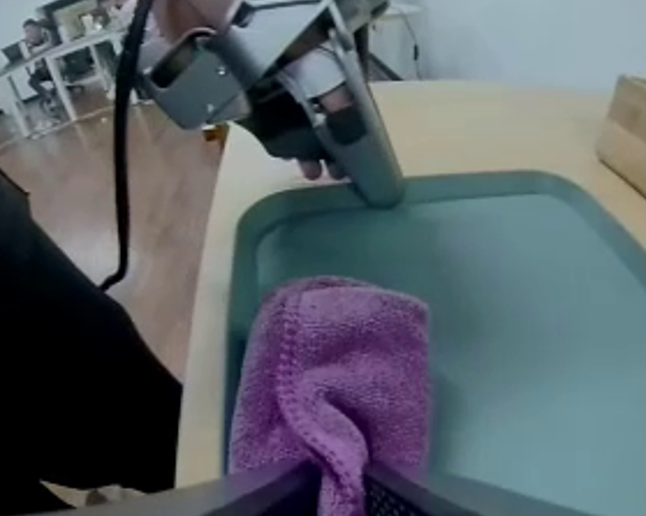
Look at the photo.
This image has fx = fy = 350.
Now determine: the point at x=598, y=362 or the point at x=473, y=119, which is farther from the camera? I'd go with the point at x=473, y=119.
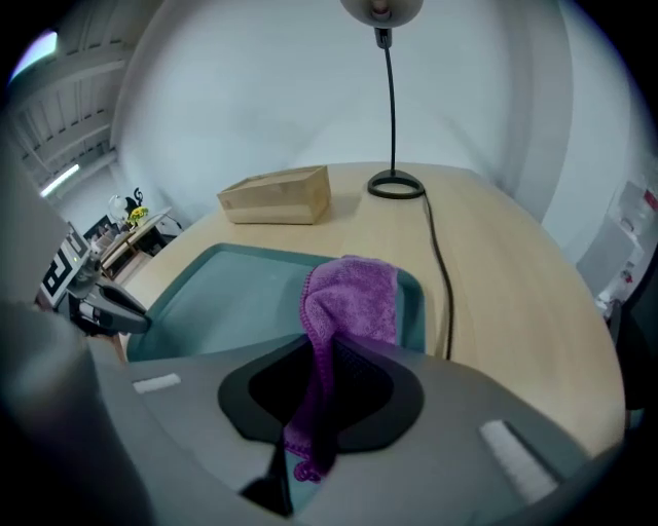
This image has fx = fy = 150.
Now determine: the cloth at x=355, y=299 or the point at x=360, y=180, which is farther from the camera? I'd go with the point at x=360, y=180.
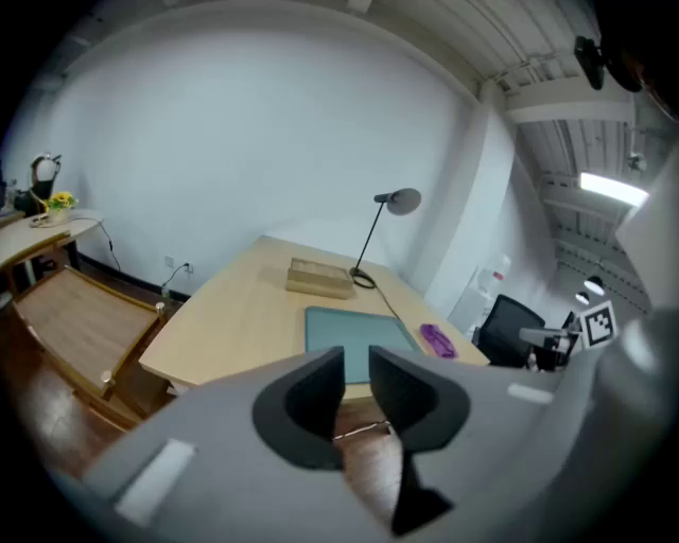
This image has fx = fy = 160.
Now determine: the point at x=385, y=294 or the tray at x=355, y=327, which is farther from the camera? I'd go with the point at x=385, y=294.
